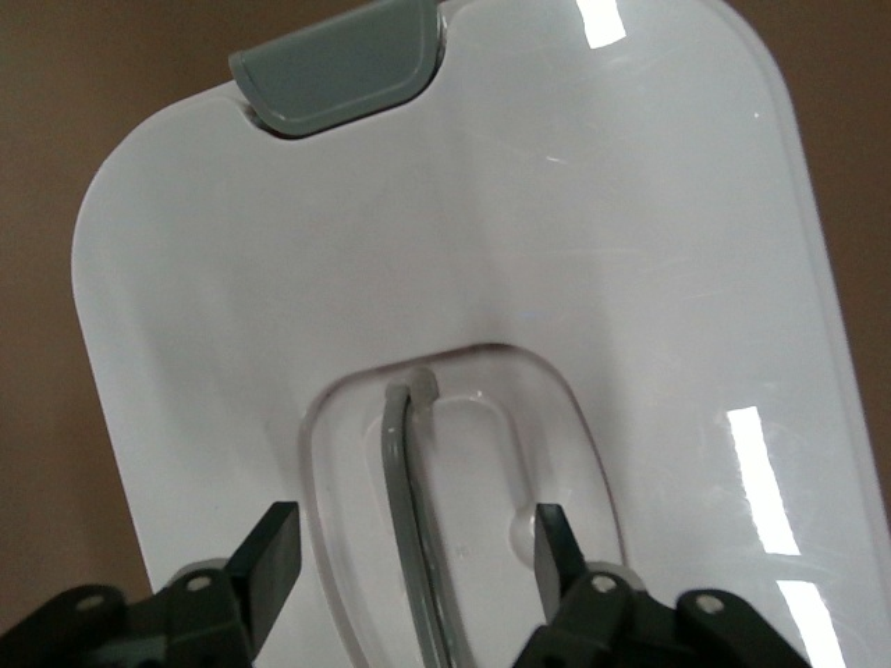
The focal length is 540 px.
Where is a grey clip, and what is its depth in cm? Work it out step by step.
Position in the image: (364, 61)
Edge pixels: (251, 103), (439, 33)
Size in pixels = sqrt((439 - 251)^2 + (103 - 33)^2) = 201 px
Physical size ≈ 5.7 cm
Depth = focal length * physical size / size in pixels = 540 * 5.7 / 201 = 15.3 cm
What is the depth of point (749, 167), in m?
0.134
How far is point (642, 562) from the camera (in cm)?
15.1
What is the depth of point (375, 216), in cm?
15.5
